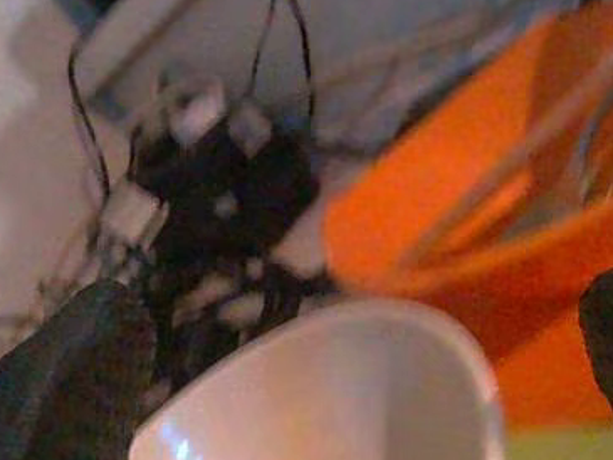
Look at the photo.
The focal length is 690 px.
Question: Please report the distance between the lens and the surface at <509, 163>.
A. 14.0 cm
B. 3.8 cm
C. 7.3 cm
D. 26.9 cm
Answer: D

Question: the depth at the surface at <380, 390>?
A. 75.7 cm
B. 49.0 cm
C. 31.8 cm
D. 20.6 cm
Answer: D

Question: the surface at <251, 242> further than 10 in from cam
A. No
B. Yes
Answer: B

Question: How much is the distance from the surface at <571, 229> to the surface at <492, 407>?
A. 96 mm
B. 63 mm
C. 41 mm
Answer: B

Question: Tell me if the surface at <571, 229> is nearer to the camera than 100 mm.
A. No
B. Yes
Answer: A

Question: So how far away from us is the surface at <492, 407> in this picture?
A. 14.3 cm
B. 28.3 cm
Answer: A

